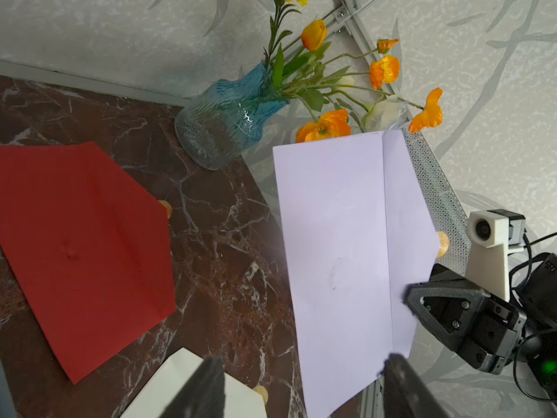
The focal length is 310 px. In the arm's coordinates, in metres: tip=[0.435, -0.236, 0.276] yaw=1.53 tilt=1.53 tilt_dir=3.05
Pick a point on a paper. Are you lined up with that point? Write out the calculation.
Paper: pixel (362, 244)
Spot straight below the gripper: below the picture
Offset right in the picture ≈ 0.091 m
Offset up in the picture ≈ 0.151 m
Picture right, in the arm's axes = (cos(yaw), sin(yaw)) = (cos(1.53), sin(1.53)) = (0.041, 0.999)
Picture up, in the arm's axes = (-sin(yaw), cos(yaw)) = (-0.999, 0.041)
Move = offset right * picture right + offset up * picture up = 0.091 * (0.041, 0.999) + 0.151 * (-0.999, 0.041) = (-0.147, 0.097) m
Target = tip + move = (0.435, -0.236) + (-0.147, 0.097) = (0.288, -0.139) m
Length of the move = sqrt((-0.147)^2 + 0.097^2) = 0.176 m
Lined up (within 0.02 m)? 0.176 >= 0.02, so no
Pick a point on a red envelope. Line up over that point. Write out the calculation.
Red envelope: pixel (78, 224)
Spot straight below the gripper: below the picture
Offset right in the picture ≈ -0.062 m
Offset up in the picture ≈ 0.213 m
Picture right, in the arm's axes = (cos(yaw), sin(yaw)) = (cos(1.53), sin(1.53)) = (0.041, 0.999)
Picture up, in the arm's axes = (-sin(yaw), cos(yaw)) = (-0.999, 0.041)
Move = offset right * picture right + offset up * picture up = -0.062 * (0.041, 0.999) + 0.213 * (-0.999, 0.041) = (-0.215, -0.053) m
Target = tip + move = (0.435, -0.236) + (-0.215, -0.053) = (0.220, -0.289) m
Length of the move = sqrt((-0.215)^2 + (-0.053)^2) = 0.221 m
Lined up before moving (within 0.02 m)? 0.221 >= 0.02, so no
